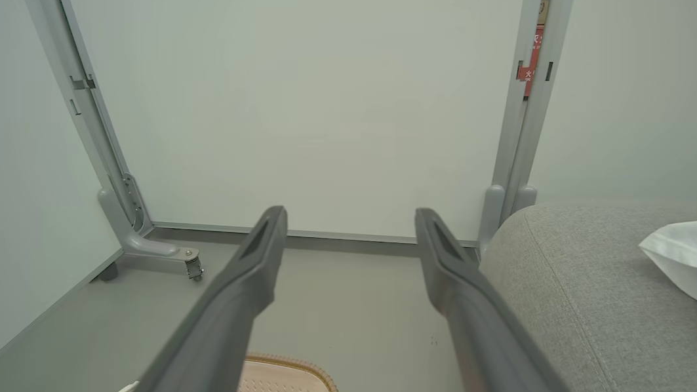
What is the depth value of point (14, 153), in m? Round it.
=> 0.57 meters
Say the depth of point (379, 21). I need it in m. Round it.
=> 0.62 meters
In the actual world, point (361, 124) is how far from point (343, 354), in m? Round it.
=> 0.48 meters
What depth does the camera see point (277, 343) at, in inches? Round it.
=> 26 inches
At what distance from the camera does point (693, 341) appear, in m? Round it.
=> 0.25 meters
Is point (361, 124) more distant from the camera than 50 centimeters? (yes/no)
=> yes
